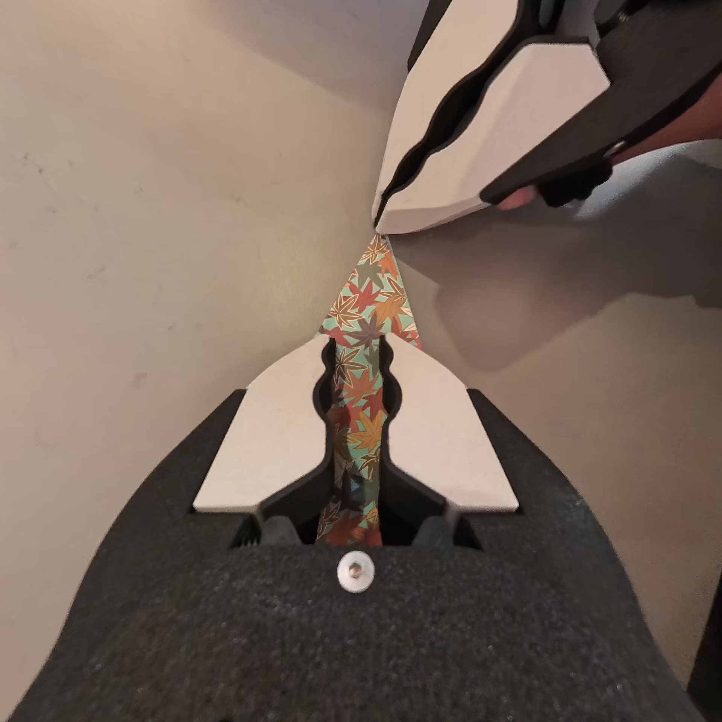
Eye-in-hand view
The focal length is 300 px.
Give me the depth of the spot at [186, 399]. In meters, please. Its depth is about 0.140 m.
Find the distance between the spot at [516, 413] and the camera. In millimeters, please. Roughly 147 mm from the viewpoint.
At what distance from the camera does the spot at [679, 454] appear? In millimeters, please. I'd say 147 mm.
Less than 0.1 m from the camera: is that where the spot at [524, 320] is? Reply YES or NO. NO
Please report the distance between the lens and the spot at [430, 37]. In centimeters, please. It's 10.9 cm away.
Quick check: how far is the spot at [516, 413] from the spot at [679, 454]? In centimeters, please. Roughly 8.2 cm in a straight line.
